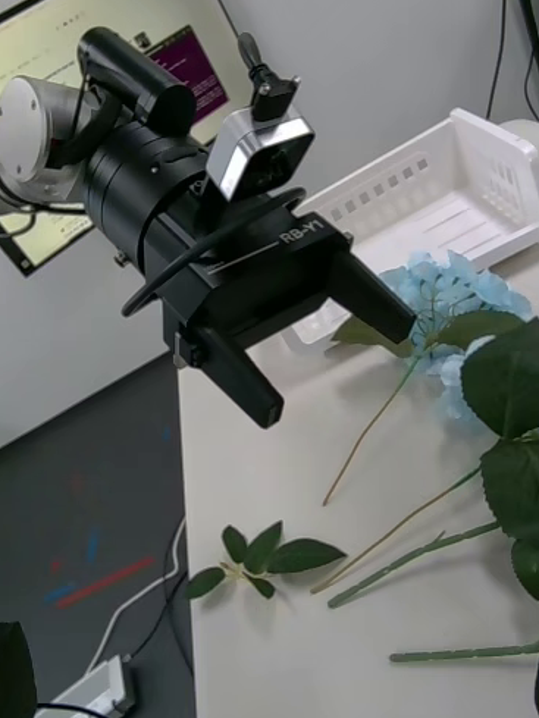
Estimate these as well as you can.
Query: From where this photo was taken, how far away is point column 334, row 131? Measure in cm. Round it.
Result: 235cm
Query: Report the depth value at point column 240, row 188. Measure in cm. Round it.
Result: 28cm
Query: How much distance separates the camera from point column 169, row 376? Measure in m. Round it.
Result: 2.66m
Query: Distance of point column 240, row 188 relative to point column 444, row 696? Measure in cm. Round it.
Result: 36cm
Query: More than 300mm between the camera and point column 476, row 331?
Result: yes
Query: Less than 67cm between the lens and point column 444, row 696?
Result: yes
